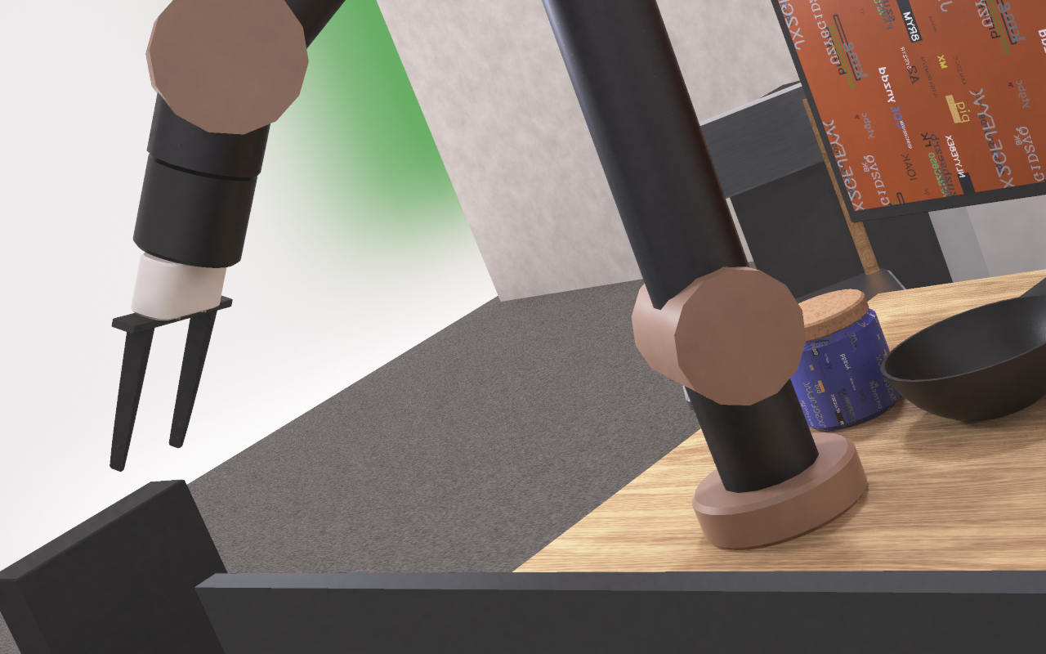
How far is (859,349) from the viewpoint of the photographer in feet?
4.764

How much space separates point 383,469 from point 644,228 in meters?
4.133

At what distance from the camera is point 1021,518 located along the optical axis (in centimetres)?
117.6

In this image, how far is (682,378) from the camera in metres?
1.280

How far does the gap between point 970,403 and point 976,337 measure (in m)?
0.134

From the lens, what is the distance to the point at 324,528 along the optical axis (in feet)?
16.398

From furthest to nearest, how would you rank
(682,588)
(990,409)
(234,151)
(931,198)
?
1. (931,198)
2. (990,409)
3. (234,151)
4. (682,588)

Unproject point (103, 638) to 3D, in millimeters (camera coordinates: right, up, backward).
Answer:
(-897, -665, -3856)

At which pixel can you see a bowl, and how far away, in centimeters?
(972, 351), 144.8 centimeters

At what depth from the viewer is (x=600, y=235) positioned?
6.505 metres

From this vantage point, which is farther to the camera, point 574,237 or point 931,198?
point 574,237

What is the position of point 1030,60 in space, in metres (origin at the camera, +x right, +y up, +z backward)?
(0.417, 0.219, -1.483)

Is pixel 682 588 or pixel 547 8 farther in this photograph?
pixel 547 8

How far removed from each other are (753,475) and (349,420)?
4.889 m

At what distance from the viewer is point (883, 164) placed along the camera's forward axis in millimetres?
1647

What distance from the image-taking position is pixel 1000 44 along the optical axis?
58.94 inches

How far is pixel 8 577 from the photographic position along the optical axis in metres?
3.782

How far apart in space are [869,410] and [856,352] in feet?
0.162
